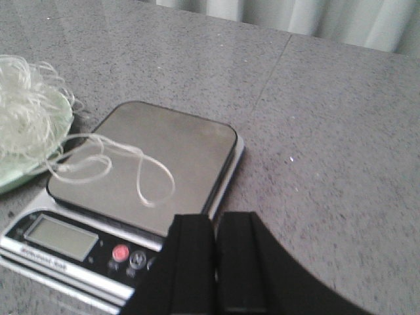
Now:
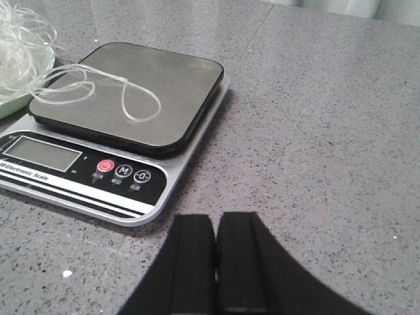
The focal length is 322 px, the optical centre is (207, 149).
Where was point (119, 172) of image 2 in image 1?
[133, 261]
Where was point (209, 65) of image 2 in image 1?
[223, 131]
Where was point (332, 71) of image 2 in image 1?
[347, 123]
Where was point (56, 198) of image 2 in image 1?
[74, 290]
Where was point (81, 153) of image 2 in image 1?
[97, 237]
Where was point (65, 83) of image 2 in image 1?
[82, 156]
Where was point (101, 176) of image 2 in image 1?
[116, 267]
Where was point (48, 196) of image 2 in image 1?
[66, 288]
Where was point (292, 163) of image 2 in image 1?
[303, 240]
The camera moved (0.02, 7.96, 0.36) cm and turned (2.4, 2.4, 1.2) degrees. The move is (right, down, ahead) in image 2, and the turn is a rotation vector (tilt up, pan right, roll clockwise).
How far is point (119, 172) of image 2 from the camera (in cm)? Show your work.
Same point in image 1: (133, 261)
Lens distortion: small
With the camera's turn undone = (133, 261) rotated by (-2.4, -2.4, -1.2) degrees = (120, 279)
Shift in y = 279 - 172 = 107 px
Pixels from centre = 279 - 149 = 130 px
Depth = (focal length * move down - pixels from centre * move ahead) / shift = (322 * 7.96 - 130 * 0.36) / 107 = (2563.12 - 46.8) / 107 = 2516.32 / 107 = 23.5 cm
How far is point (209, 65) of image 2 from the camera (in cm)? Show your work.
Same point in image 1: (223, 131)
Lens distortion: small
With the camera's turn undone = (223, 131) rotated by (-2.4, -2.4, -1.2) degrees = (209, 144)
Shift in y = 144 - 65 = 79 px
Pixels from centre = 144 - 149 = -5 px
Depth = (focal length * move down - pixels from centre * move ahead) / shift = (322 * 7.96 - (-5) * 0.36) / 79 = (2563.12 - (-1.8)) / 79 = 2564.92 / 79 = 32.5 cm
